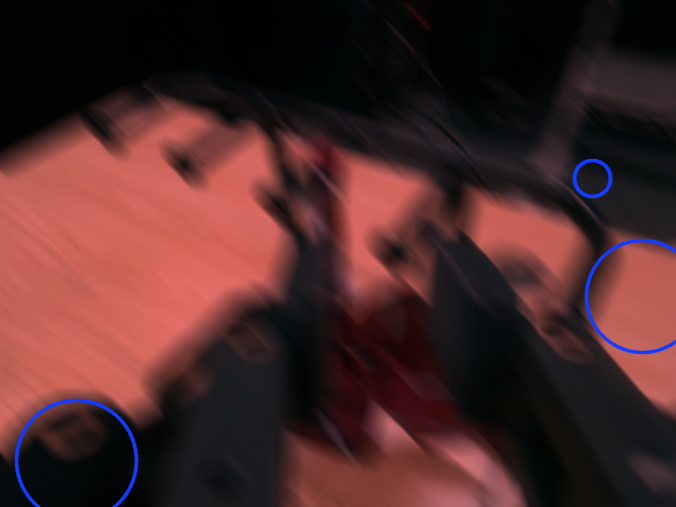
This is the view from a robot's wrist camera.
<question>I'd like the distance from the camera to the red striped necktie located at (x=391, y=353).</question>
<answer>~0.216 metres.</answer>
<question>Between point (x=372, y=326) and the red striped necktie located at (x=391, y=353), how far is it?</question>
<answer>~0.028 metres.</answer>
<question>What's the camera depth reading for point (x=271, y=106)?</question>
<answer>~0.192 metres.</answer>
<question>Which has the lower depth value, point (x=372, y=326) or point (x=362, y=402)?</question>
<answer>Point (x=372, y=326).</answer>
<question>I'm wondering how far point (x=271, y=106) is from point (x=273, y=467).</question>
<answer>~0.168 metres.</answer>
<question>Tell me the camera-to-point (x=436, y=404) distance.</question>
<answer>~0.226 metres.</answer>
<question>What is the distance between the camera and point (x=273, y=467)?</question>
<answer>~0.048 metres.</answer>
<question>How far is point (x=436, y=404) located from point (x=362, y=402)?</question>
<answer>~0.046 metres.</answer>
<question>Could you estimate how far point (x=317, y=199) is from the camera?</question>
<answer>~0.167 metres.</answer>
